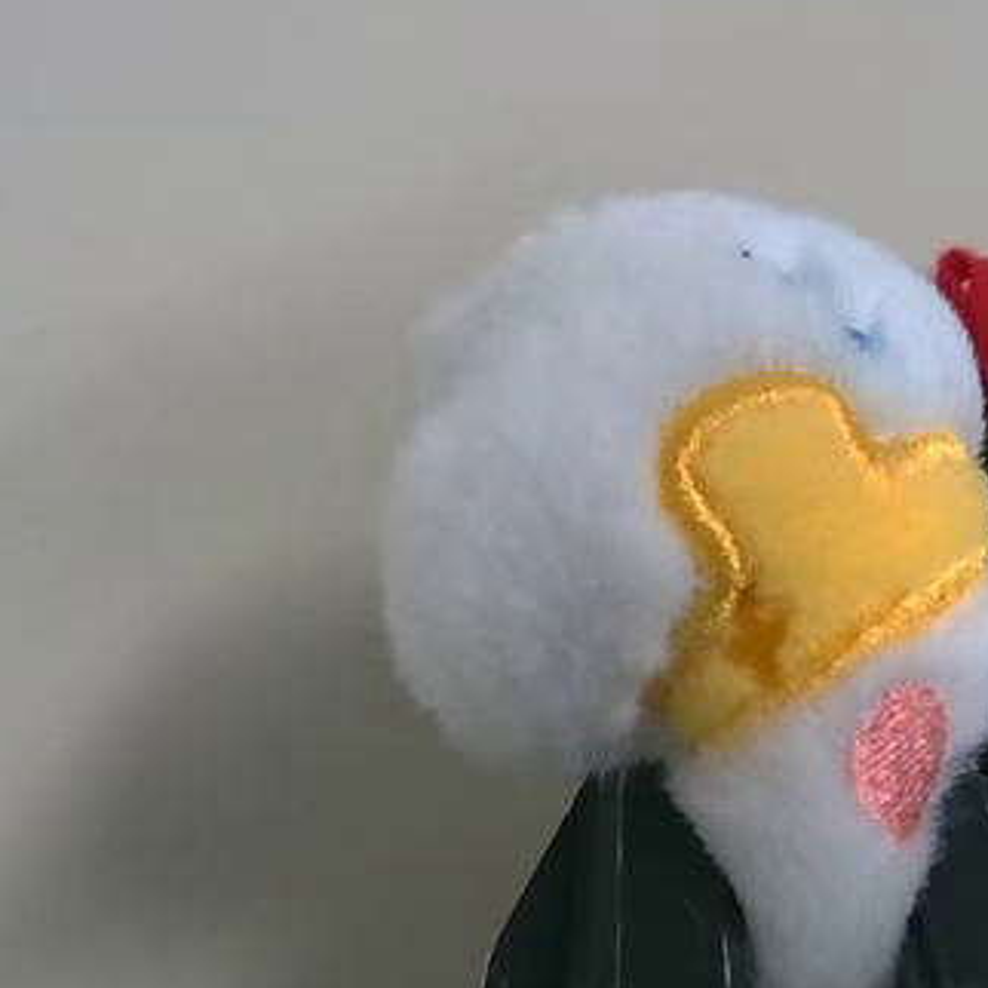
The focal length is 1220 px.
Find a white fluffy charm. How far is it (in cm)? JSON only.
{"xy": [698, 523], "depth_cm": 6.9}
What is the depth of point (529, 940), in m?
0.067
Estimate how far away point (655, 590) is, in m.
0.068
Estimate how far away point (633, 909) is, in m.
0.065
